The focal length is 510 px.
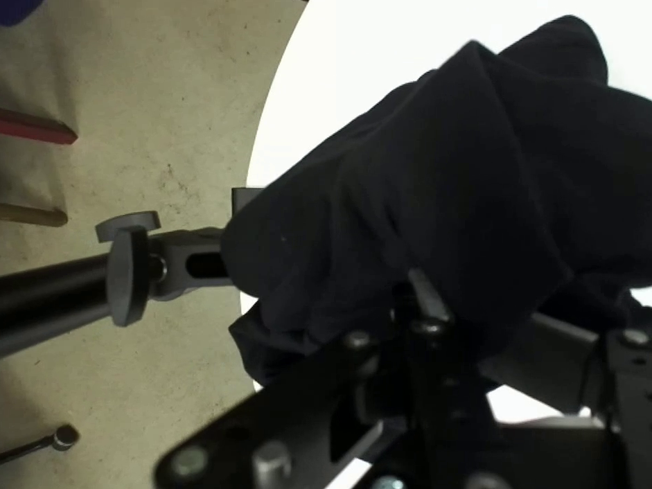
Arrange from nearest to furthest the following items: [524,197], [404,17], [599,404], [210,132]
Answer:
[599,404], [524,197], [404,17], [210,132]

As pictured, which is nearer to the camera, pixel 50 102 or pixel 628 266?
pixel 628 266

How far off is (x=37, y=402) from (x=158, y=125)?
98.0cm

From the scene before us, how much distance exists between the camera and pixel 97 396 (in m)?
1.569

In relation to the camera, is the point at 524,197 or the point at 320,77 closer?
the point at 524,197

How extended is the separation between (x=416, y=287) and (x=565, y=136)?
62 millimetres

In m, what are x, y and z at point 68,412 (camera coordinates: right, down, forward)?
(-0.799, 0.523, 1.614)

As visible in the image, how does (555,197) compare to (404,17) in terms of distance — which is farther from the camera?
(404,17)

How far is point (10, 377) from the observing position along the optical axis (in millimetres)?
1661

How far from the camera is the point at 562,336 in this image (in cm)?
12.2

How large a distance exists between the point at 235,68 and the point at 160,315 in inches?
27.85

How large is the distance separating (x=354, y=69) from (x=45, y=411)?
5.426ft

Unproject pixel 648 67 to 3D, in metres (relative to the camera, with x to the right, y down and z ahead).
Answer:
(0.237, -0.130, 0.365)

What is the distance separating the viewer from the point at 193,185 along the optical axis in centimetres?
135.8

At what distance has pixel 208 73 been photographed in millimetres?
1299

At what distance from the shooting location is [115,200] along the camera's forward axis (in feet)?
4.718

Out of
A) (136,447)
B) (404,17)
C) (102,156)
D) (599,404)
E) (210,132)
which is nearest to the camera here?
(599,404)

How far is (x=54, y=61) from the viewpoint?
1.432 meters

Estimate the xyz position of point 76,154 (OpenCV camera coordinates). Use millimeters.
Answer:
(-696, -251, 1454)

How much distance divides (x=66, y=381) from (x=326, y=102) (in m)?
1.502

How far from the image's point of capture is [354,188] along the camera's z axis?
0.523ft

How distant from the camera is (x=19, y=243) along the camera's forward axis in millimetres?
1565

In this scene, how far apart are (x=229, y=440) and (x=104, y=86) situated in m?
1.499
